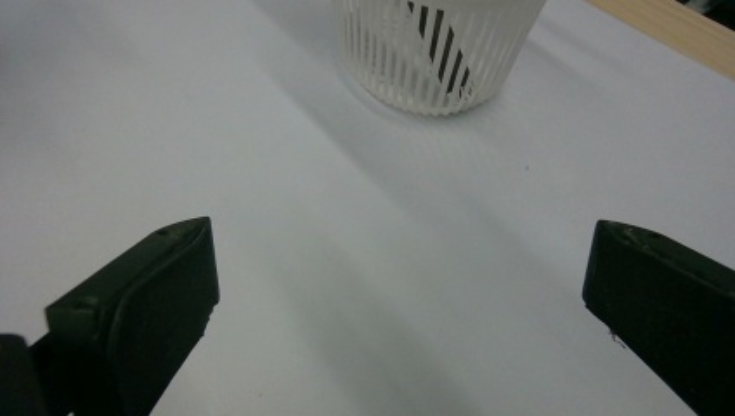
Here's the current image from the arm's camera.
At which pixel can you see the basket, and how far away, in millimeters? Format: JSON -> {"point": [434, 52], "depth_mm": 205}
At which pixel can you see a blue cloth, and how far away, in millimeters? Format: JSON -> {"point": null, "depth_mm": null}
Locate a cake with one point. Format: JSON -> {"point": null}
